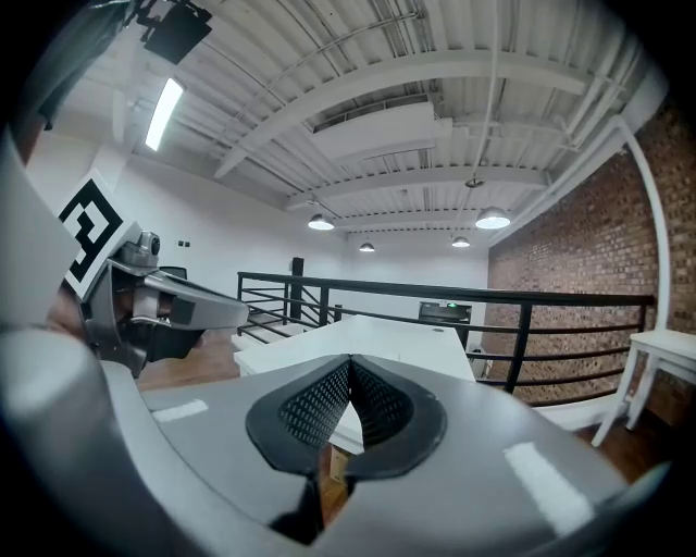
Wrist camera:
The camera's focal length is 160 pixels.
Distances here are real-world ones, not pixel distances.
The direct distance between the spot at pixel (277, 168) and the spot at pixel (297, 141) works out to 3 ft.
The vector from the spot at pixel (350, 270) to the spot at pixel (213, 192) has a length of 18 ft.
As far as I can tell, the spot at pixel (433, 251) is 19 ft from the camera.
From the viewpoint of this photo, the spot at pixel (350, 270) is 23 ft away.
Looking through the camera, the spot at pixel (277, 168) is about 10 ft away.
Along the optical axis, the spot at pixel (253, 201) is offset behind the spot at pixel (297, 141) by 4 ft.
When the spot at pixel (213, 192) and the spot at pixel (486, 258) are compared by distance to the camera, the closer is the spot at pixel (213, 192).
